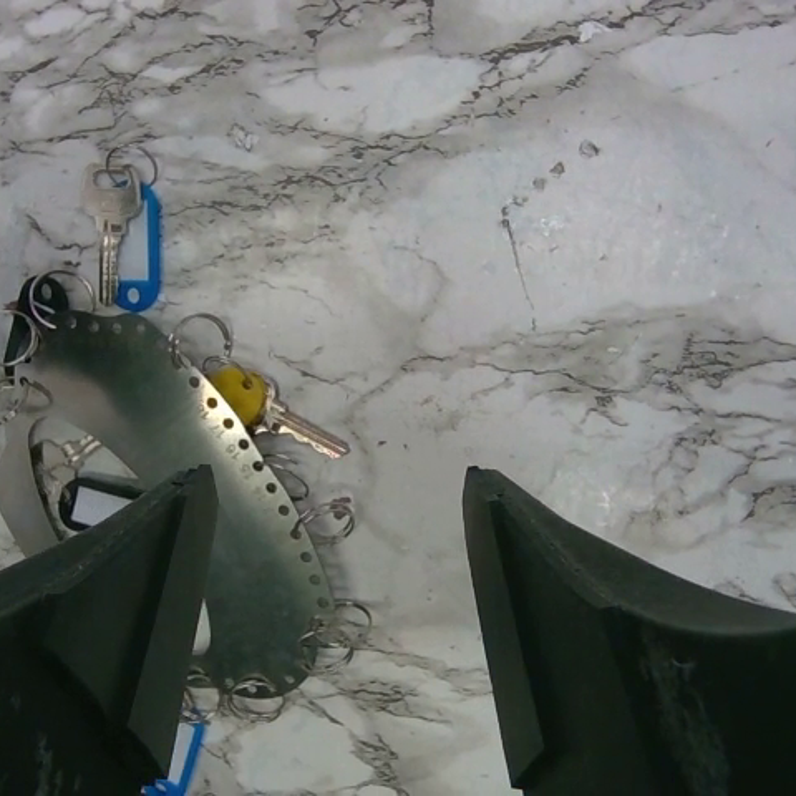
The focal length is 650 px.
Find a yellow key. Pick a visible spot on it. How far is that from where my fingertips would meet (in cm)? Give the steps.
Where the fingertips would meet: pixel (336, 488), depth ≈ 14.9 cm
Yellow key: pixel (241, 388), depth ≈ 24.5 cm
Forward = object depth - fingertip depth = 24.5 - 14.9 = 9.6 cm
Right of the fingertips ≈ -3.9 cm
Down from the fingertips ≈ -2.5 cm
Straight-line distance = sqrt(forward^2 + right^2 + down^2) = sqrt(9.6^2 + (-3.9)^2 + (-2.5)^2) = 10.7 cm
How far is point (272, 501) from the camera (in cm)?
24.5
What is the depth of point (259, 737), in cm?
27.1
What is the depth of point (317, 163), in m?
0.234
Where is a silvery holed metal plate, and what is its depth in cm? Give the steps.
Position in the image: (115, 382)
Edges: (87, 314), (301, 681)
Apparent size = sqrt((301 - 87)^2 + (681 - 314)^2) = 425 px
True size ≈ 16.7 cm
Distance from the camera = focal length * true size / apparent size = 650 * 16.7 / 425 = 25.5 cm
